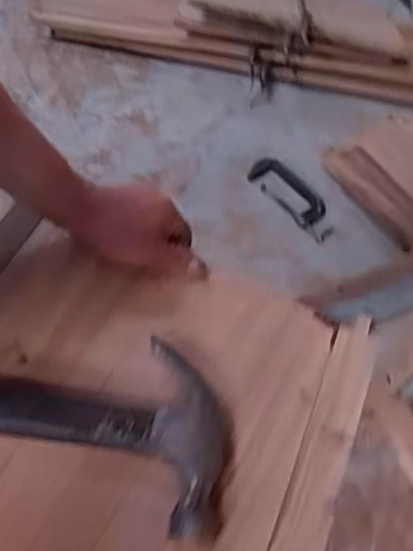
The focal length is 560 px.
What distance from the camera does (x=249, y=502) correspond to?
1.365 feet

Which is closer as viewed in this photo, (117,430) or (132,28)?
(117,430)

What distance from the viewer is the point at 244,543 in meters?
0.405

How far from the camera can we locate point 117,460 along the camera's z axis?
0.410m

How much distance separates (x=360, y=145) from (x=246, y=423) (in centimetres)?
123.7

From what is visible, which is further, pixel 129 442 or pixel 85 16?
pixel 85 16

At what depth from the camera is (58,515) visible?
1.303 feet

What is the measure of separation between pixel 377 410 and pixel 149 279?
0.728 m

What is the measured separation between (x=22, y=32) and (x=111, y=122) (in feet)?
1.682

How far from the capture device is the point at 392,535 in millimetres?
1122

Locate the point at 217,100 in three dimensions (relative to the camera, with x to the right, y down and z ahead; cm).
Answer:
(3.3, -52.5, 164.5)

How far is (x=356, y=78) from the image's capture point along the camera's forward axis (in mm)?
1664

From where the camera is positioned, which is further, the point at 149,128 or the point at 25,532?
the point at 149,128

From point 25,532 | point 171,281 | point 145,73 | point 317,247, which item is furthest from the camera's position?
point 145,73

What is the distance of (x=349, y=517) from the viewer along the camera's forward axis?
3.809 ft

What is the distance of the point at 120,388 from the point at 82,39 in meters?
1.512

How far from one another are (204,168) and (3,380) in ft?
3.963

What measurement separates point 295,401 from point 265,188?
1120 millimetres

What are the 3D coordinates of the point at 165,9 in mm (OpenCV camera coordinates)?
(-123, -803, 1622)

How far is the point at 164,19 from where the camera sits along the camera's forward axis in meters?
1.606

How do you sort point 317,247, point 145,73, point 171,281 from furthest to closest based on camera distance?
1. point 145,73
2. point 317,247
3. point 171,281

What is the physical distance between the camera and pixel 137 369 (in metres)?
0.449

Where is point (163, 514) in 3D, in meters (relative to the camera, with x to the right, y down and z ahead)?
(-0.030, 0.160, 0.401)
